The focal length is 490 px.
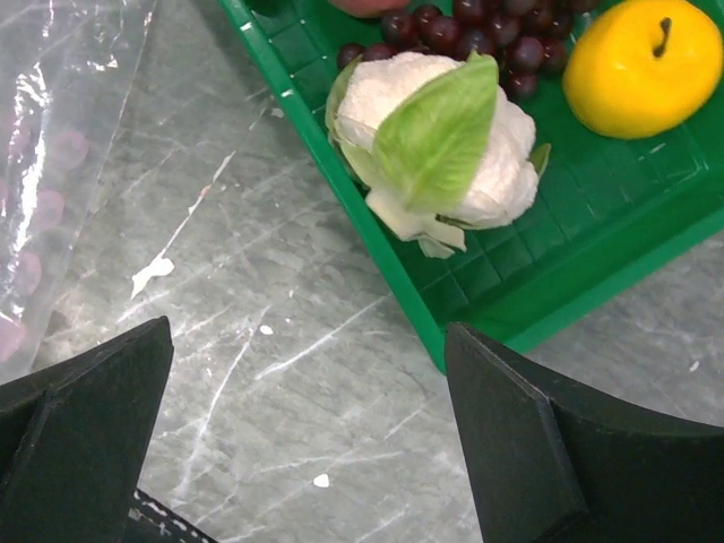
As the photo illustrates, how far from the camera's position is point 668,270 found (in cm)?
34.6

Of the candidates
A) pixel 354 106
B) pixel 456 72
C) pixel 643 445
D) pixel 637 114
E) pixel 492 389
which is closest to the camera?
pixel 643 445

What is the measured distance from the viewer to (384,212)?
0.840ft

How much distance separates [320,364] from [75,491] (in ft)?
0.774

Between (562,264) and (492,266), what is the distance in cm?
4.5

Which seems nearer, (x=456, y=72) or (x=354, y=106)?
(x=456, y=72)

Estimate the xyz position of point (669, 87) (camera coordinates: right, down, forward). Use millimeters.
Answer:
(165, -100, 275)

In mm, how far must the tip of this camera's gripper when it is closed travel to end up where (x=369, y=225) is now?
123

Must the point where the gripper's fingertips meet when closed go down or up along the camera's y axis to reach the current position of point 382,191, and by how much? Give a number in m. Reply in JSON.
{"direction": "up", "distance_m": 0.059}

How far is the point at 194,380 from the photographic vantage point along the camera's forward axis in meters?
0.313

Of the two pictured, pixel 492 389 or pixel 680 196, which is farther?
pixel 680 196

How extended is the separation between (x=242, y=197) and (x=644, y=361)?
0.956 feet

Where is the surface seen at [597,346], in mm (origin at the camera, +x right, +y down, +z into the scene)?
(158, 51, 341)

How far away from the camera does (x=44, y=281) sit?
11.91 inches

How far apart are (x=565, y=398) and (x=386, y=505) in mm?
275

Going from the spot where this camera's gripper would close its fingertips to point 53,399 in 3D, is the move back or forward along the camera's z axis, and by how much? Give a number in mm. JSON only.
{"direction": "back", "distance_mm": 67}

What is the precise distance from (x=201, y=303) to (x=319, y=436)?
0.116 m

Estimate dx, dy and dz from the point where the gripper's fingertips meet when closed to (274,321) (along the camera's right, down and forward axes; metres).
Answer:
(-0.041, 0.015, 0.170)

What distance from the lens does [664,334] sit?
0.346 metres

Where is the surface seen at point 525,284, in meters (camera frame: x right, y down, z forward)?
(0.106, 0.008, 0.329)

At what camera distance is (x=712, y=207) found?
291 mm

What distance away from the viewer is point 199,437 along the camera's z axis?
314 millimetres

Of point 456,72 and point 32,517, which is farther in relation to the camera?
point 456,72

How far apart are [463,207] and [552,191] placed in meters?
0.140

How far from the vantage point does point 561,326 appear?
0.274 metres

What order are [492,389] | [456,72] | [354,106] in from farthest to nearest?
1. [354,106]
2. [456,72]
3. [492,389]

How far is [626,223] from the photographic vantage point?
1.105 ft
